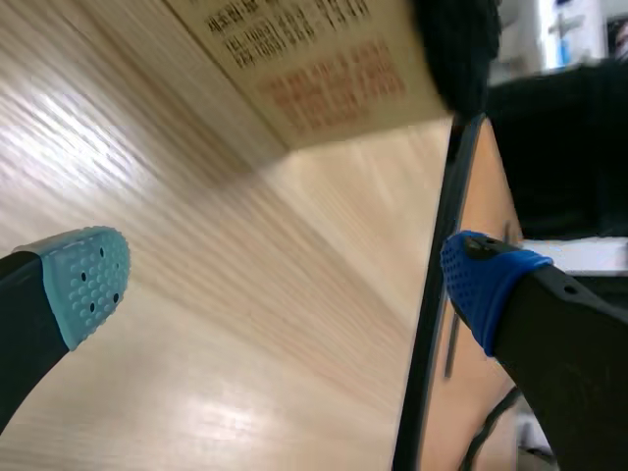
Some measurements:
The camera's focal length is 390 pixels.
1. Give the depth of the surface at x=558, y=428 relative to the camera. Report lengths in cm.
7.3 centimetres from the camera.
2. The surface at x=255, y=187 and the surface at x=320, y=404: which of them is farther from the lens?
It would be the surface at x=320, y=404.
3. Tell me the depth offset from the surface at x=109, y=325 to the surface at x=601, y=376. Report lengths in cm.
Estimated -7.9 centimetres.
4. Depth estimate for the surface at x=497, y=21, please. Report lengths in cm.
The depth is 17.2 centimetres.
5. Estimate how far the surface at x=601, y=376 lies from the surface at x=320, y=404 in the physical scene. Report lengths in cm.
Looks like 19.8 centimetres.
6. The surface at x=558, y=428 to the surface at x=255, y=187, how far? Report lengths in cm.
That's roughly 16.5 centimetres.
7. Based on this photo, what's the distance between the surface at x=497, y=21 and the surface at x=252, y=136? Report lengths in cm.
About 12.9 centimetres.
